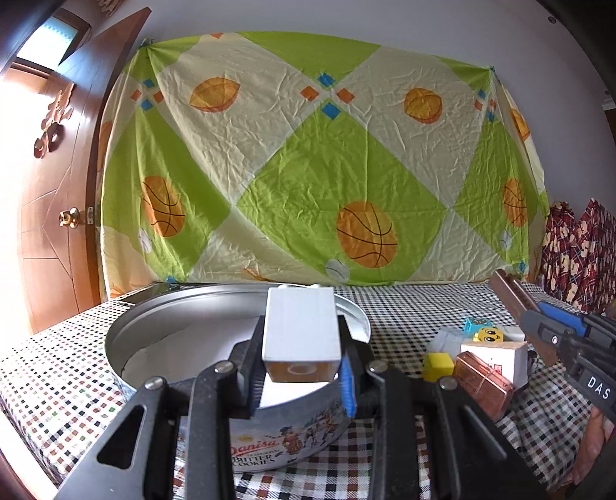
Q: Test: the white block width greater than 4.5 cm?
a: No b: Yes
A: a
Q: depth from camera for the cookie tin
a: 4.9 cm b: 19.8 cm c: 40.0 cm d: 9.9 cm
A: d
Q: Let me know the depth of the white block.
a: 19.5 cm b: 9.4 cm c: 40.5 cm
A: b
